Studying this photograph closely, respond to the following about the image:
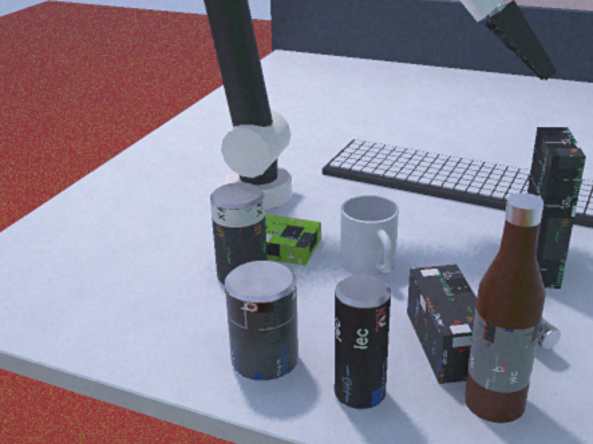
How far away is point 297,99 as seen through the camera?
59.95 inches

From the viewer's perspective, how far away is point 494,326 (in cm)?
67.1

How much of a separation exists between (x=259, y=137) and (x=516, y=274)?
19.67 inches

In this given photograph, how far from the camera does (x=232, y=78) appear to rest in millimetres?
1035

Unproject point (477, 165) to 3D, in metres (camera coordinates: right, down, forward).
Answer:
(0.292, -0.092, 1.193)

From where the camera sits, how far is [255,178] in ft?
3.615

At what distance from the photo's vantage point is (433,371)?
2.586 feet

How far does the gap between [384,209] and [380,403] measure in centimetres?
30.2

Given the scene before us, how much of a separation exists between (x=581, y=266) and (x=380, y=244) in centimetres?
26.8

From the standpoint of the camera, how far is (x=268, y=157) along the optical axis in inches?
41.74

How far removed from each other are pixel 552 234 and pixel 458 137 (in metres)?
0.487

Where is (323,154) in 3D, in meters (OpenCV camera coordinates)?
(0.046, -0.117, 1.283)

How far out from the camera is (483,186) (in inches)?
44.37

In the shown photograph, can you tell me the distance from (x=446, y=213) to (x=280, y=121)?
28.3cm

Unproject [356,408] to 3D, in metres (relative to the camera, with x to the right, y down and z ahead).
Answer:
(0.060, 0.187, 0.736)

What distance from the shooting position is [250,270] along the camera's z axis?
0.768 m

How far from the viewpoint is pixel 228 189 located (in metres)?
0.906
